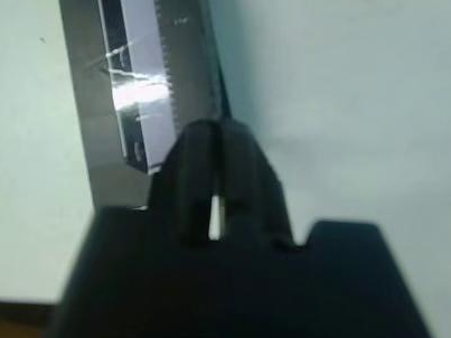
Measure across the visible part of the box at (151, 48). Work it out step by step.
Physical size ≈ 5.8 cm
Edges: (70, 62), (212, 38)
Apparent size = √((212 − 70)² + (62 − 38)²) = 144 px
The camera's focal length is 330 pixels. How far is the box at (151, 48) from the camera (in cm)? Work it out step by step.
Distance = focal length × physical size ÷ apparent size = 330 × 5.8 ÷ 144 = 13.3 cm
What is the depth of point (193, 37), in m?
0.121
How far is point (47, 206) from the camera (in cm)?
19.1
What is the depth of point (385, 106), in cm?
15.5
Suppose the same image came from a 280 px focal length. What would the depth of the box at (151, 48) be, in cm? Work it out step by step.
Distance = focal length × physical size ÷ apparent size = 280 × 5.8 ÷ 144 = 11.3 cm
